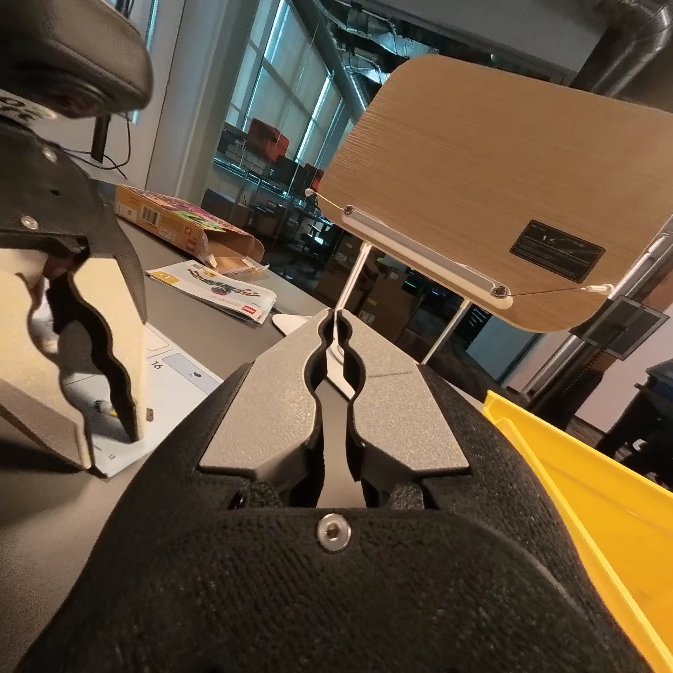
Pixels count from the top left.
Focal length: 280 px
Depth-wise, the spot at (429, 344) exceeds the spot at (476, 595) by 149.9 in.
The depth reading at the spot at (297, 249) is 190.7 in.
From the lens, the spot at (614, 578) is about 3.4 in away.
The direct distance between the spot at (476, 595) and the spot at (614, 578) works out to 3.3 in.
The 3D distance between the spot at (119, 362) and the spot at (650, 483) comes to 13.4 in.
